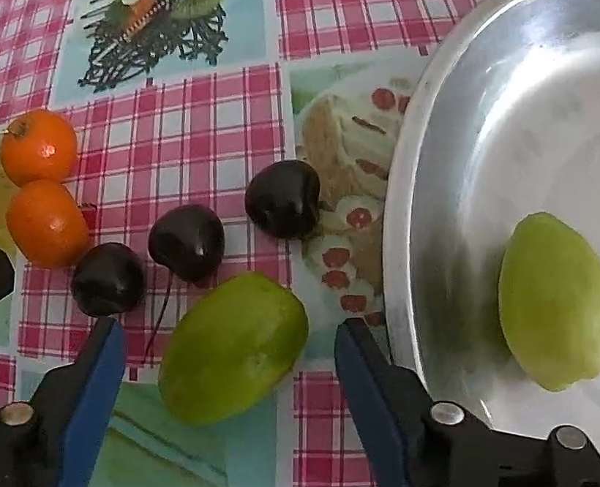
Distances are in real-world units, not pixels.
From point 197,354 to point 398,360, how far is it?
0.191ft

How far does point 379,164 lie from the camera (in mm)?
167

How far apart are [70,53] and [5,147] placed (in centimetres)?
7.9

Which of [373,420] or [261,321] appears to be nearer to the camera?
[373,420]

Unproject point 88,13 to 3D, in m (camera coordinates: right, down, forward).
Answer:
(-0.118, -0.133, 0.212)

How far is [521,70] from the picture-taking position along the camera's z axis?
0.509 feet

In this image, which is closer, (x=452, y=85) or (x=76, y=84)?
(x=452, y=85)

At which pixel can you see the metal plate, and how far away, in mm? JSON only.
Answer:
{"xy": [441, 120], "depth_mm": 138}

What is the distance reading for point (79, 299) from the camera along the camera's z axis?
0.498 ft

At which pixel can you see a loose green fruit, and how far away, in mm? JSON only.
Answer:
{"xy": [233, 348], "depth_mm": 127}

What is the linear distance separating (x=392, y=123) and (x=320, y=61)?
0.139 feet

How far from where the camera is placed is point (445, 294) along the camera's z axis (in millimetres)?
142

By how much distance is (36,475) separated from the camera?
57 mm

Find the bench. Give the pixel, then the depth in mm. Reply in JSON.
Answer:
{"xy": [200, 105], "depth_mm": 183}

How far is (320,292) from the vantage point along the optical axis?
15.9 centimetres

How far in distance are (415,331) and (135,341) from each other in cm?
10.6

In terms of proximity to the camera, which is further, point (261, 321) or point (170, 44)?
point (170, 44)

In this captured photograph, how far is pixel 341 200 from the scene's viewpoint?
0.166 m

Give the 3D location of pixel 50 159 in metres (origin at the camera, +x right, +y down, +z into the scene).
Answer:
(-0.104, -0.035, 0.166)

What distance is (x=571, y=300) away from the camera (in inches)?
4.46
